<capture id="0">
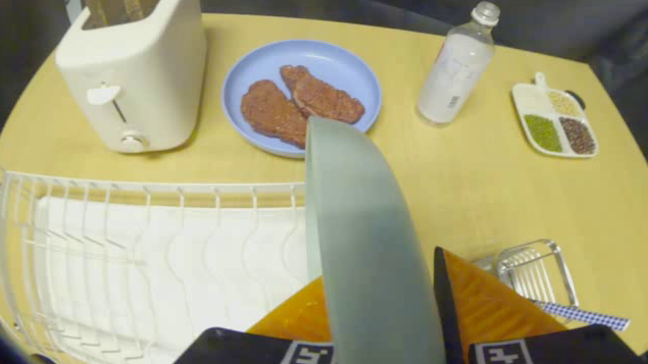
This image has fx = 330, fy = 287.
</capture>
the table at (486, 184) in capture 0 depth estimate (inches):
15.5
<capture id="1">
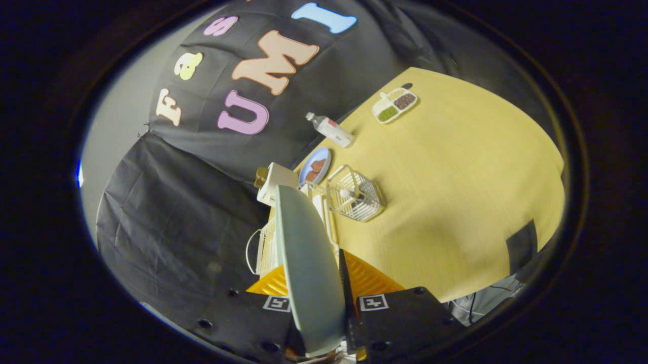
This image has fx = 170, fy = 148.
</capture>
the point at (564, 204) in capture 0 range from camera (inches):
15.2
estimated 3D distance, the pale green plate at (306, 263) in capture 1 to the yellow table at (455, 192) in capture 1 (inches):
10.9
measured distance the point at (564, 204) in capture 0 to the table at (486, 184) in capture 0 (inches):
5.2
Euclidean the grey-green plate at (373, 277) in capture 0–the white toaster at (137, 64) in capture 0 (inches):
11.7
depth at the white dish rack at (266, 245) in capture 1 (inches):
28.6
